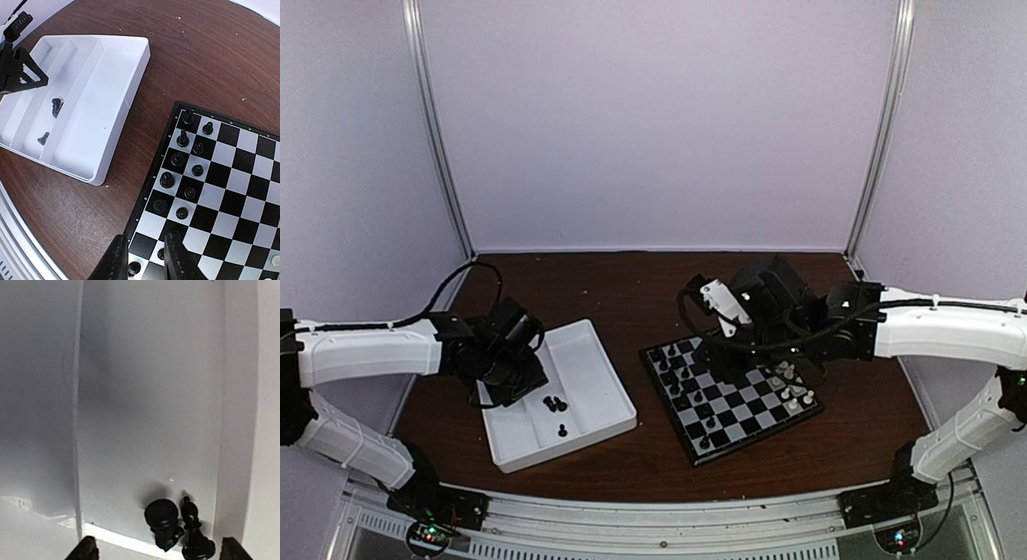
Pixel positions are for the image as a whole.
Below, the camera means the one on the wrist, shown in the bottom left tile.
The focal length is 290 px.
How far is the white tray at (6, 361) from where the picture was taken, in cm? 12.4 cm
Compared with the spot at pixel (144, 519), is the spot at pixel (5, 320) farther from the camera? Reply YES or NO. NO
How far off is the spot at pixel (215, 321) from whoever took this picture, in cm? 14.6 cm
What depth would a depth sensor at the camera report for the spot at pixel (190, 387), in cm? 14.7 cm
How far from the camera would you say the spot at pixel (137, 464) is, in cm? 14.6 cm
